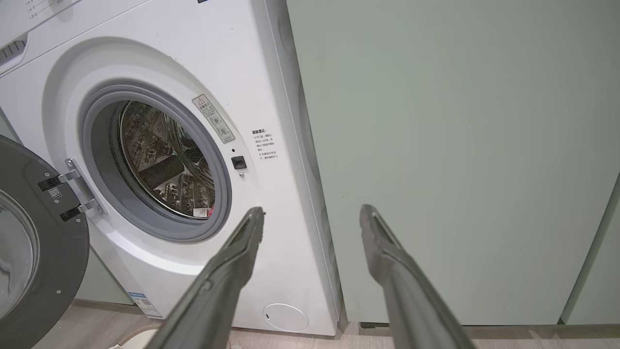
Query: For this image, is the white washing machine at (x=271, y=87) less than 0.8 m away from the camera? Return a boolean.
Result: True
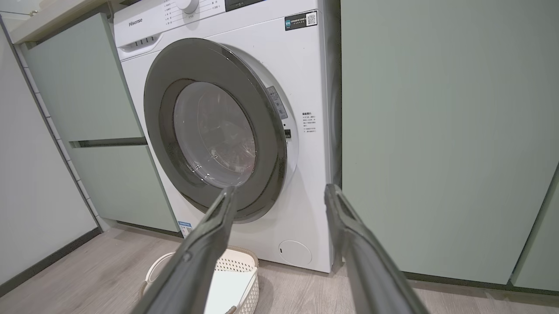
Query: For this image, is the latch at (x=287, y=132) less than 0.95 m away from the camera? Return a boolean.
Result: True
